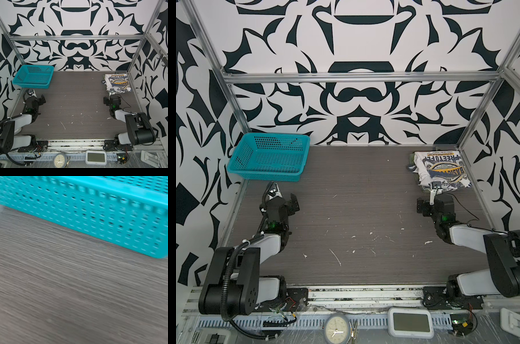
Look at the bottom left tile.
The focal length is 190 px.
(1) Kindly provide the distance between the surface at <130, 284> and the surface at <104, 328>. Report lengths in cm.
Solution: 5.8
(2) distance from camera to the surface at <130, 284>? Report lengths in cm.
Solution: 22.3
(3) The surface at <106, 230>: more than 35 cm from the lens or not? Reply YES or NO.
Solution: NO
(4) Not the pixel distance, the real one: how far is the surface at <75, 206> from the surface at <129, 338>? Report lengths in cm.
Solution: 13.9
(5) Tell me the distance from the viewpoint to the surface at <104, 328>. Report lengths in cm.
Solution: 19.5
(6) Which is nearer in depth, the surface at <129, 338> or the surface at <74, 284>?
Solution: surface at <129, 338>
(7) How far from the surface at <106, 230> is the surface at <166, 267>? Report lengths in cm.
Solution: 8.6
